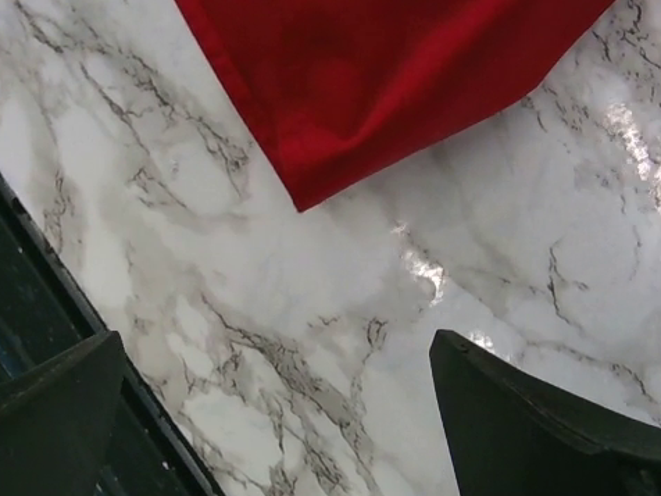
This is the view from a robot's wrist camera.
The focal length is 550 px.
Question: Let me know the depth of the napkin at x=404, y=47. Tell me briefly.
Answer: Roughly 14.3 centimeters.

Question: Tell me how far into the scene pixel x=625, y=278 sits, measured from the camera. Tell me briefly.
Answer: About 19.0 centimeters.

Question: what is distance between the napkin at x=404, y=47 and pixel x=656, y=24
Tell me briefly.
Answer: Approximately 8.2 centimeters.

